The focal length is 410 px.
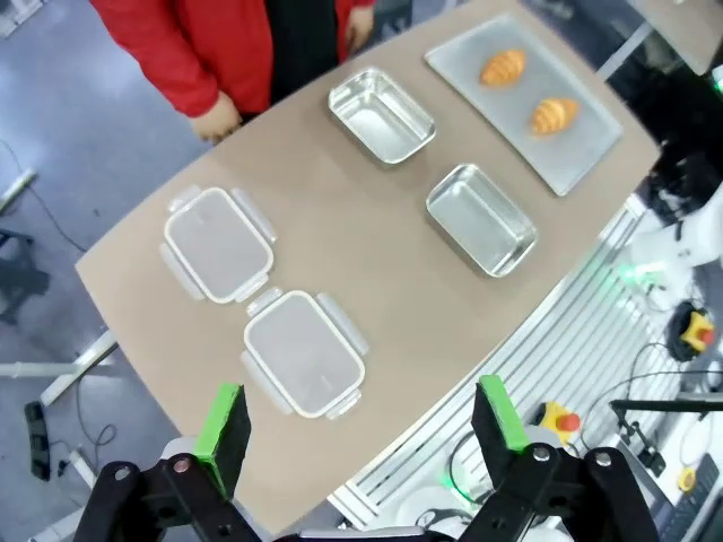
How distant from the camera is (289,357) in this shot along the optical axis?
0.636 metres

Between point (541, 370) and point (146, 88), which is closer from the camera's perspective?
point (541, 370)

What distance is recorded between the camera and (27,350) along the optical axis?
134.1 cm

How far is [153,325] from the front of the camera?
0.625m

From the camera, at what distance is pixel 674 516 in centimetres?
70.3

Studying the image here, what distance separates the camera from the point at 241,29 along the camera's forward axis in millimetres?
573

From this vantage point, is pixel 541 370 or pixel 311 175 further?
pixel 541 370

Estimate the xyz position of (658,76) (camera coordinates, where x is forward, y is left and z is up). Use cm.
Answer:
(155.5, -155.8, 105.6)

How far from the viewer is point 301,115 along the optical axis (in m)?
0.721

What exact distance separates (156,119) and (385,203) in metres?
1.448

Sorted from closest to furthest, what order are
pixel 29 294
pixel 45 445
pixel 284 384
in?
pixel 284 384 < pixel 45 445 < pixel 29 294

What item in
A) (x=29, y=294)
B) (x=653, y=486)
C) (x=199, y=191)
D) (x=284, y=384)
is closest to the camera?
(x=284, y=384)

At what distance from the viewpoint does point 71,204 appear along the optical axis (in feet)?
4.876

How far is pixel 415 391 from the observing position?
0.644 m

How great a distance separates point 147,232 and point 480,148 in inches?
25.13

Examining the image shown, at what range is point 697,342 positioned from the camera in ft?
2.645

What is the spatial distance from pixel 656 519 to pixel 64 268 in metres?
2.249

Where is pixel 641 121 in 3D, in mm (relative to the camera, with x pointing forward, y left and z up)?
(1765, -1538, 857)

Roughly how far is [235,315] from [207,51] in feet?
1.492

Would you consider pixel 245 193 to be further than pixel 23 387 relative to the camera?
No

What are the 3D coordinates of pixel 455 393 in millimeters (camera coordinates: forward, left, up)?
(791, -191, -235)

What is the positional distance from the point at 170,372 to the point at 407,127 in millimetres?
606

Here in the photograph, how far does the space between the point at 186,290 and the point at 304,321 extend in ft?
0.672
